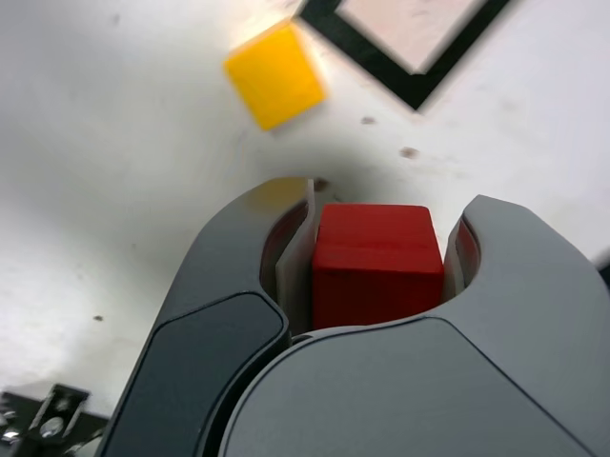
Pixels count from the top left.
[request] Compute the depth of the yellow cube in camera coordinates.
[reply] 7.0in.
[request] What gripper opening do I need for the yellow cube?
[reply] 1.4in.
